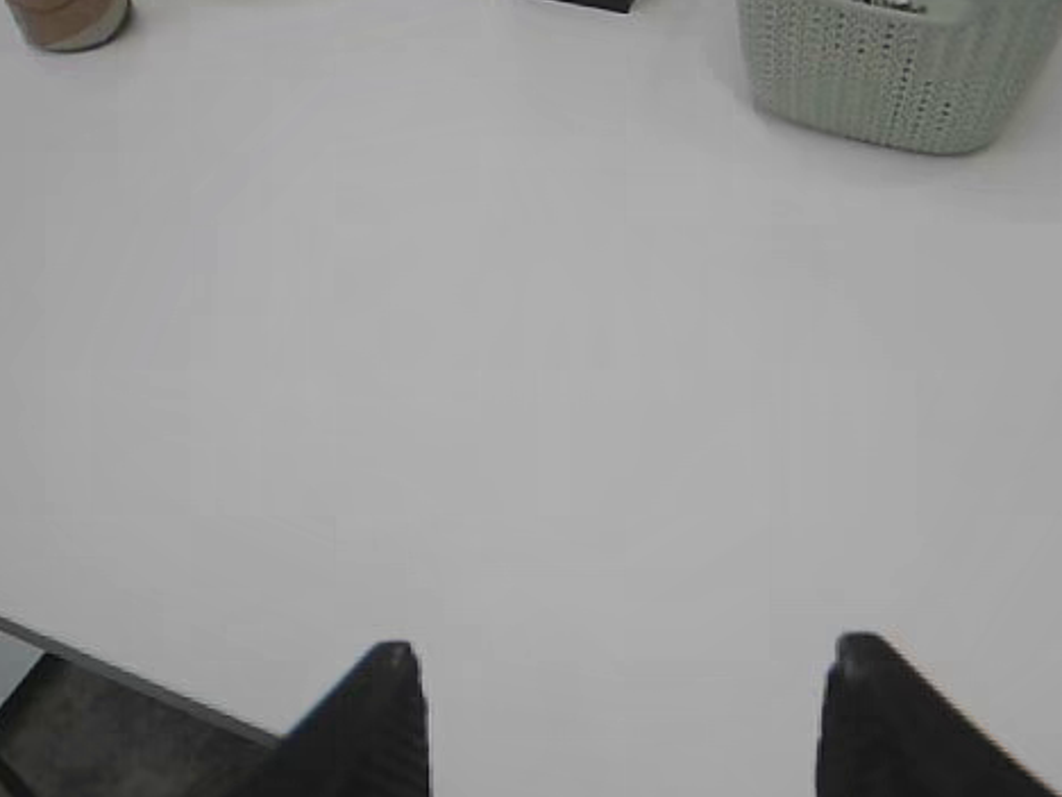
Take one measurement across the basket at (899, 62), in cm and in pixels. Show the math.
True size ≈ 13.8 cm
Edges: (740, 45), (1056, 45)
Size in the image = 1056 − 740 = 316 px
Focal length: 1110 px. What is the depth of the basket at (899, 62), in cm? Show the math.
Distance = focal length × true size ÷ size in the image = 1110 × 13.8 ÷ 316 = 48.5 cm
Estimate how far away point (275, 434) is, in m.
0.43
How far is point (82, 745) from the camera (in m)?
1.13
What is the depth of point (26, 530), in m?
0.40
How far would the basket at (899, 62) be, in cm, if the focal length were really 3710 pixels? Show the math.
Distance = focal length × true size ÷ size in the image = 3710 × 13.8 ÷ 316 = 162.0 cm
